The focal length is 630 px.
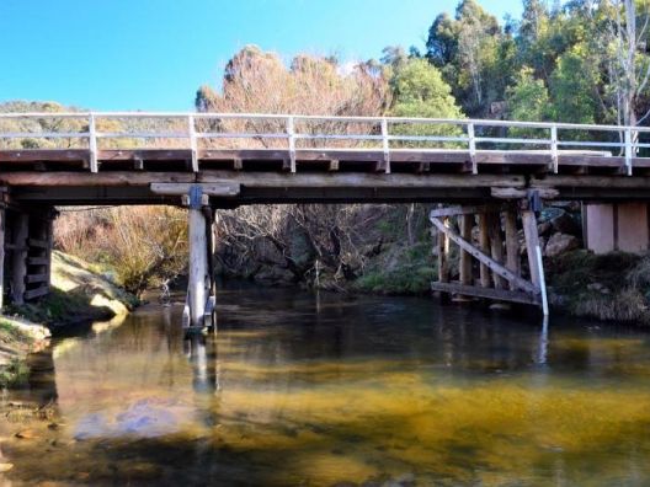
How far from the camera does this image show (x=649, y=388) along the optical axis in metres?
8.21

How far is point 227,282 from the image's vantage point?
1319 inches

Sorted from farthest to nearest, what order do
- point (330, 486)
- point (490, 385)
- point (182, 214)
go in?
point (182, 214)
point (490, 385)
point (330, 486)

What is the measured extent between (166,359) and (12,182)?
524cm

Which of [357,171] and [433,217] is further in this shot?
[433,217]

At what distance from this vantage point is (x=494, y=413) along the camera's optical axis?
23.5ft

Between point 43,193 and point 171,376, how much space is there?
662cm

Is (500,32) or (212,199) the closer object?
(212,199)

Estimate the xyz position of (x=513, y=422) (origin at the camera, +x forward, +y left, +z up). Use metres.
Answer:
(6.80, -2.05, -1.95)

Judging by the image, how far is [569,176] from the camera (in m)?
15.2

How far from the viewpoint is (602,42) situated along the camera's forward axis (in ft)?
82.1

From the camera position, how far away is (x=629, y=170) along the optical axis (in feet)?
48.7

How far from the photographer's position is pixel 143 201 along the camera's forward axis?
15185mm

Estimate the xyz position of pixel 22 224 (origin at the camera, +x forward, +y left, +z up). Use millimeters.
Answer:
(15063, 7142, 451)

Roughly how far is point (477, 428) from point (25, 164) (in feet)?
34.9

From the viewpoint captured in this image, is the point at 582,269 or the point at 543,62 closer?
the point at 582,269

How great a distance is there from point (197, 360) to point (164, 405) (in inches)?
119

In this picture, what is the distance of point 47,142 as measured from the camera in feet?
133

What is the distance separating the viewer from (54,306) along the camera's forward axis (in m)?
16.5

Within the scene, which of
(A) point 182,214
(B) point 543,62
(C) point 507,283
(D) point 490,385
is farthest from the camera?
(B) point 543,62

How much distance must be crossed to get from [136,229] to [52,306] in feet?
18.5

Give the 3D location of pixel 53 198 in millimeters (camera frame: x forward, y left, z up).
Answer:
(13980, 5960, 987)

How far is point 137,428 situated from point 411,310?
1243 centimetres
